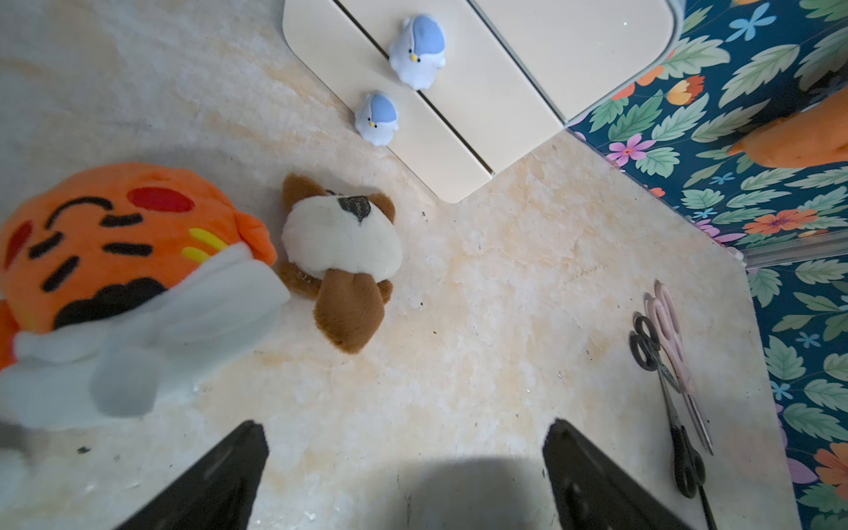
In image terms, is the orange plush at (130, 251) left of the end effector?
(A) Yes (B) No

A

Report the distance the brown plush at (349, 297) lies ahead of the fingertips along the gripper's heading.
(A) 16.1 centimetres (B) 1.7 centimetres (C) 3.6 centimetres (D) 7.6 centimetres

D

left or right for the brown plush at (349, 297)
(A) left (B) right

A

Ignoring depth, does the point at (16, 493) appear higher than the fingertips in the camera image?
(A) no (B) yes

A

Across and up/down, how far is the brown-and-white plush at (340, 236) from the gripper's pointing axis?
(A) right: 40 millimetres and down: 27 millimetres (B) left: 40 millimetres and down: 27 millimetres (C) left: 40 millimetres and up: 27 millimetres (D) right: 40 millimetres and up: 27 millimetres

C

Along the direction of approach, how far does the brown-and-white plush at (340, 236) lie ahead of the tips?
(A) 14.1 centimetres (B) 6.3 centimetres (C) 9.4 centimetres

C

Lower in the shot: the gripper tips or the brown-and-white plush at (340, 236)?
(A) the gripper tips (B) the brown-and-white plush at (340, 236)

A

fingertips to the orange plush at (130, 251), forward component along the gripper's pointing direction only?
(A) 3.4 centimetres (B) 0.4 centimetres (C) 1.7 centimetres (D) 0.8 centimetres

A

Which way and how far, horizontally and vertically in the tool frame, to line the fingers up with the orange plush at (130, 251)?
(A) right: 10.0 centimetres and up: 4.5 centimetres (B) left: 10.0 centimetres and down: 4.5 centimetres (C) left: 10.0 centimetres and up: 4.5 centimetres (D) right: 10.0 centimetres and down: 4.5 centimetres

C

